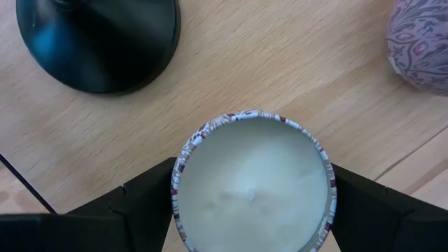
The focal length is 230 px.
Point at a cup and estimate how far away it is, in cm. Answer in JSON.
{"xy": [254, 182], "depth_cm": 8.6}
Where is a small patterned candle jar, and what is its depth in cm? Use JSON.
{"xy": [417, 27], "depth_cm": 9.3}
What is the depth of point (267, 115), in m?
0.080
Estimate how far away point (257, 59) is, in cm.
11.2
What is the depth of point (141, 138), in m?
0.114
